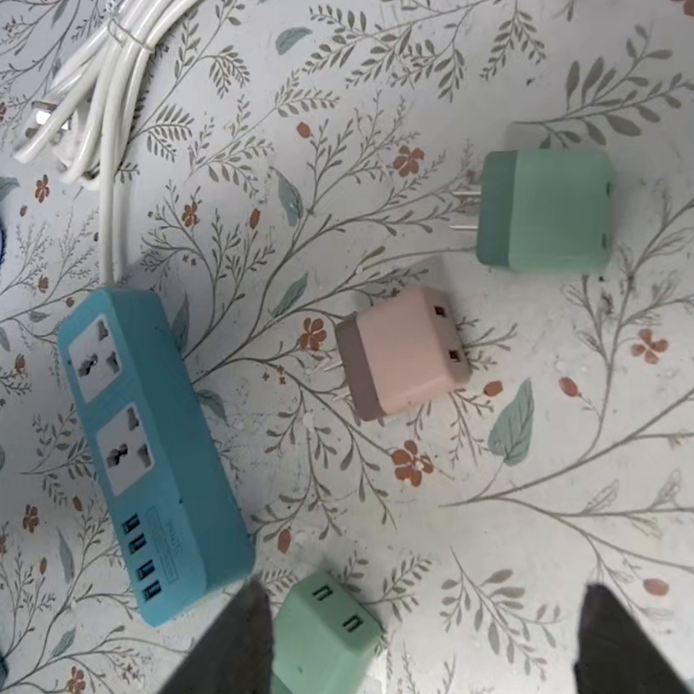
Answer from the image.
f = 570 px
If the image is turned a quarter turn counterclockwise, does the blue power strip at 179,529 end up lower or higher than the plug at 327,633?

lower

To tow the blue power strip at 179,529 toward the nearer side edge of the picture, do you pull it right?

no

